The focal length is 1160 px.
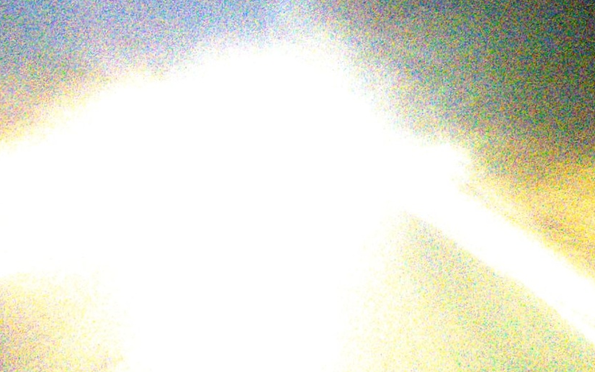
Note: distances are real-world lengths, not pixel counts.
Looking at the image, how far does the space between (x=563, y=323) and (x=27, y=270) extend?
5.81 meters

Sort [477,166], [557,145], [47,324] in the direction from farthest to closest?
[477,166], [557,145], [47,324]

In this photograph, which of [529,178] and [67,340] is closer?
[67,340]

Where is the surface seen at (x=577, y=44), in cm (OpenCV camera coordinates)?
(912, -438, 3729)

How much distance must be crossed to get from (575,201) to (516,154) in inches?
490

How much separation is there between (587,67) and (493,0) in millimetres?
12817

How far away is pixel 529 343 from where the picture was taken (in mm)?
8405

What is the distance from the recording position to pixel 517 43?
4790cm

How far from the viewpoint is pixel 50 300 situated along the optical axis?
1068 centimetres

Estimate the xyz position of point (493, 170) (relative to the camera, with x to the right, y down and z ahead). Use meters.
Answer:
(5.11, -0.39, 30.08)

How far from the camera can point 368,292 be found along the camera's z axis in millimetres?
11002

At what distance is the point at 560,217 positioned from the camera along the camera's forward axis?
18.3 m

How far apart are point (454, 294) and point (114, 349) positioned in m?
3.75

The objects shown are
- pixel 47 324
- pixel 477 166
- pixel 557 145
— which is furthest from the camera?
pixel 477 166

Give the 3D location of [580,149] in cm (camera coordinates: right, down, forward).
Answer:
(594, -73, 2407)

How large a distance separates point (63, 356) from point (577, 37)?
3205cm

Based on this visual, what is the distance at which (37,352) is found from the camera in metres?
7.96

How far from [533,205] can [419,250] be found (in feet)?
22.8

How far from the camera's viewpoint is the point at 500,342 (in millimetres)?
8389

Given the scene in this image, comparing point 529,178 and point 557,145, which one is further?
point 557,145

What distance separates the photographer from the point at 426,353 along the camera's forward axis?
804cm

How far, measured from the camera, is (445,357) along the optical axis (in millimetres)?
8013
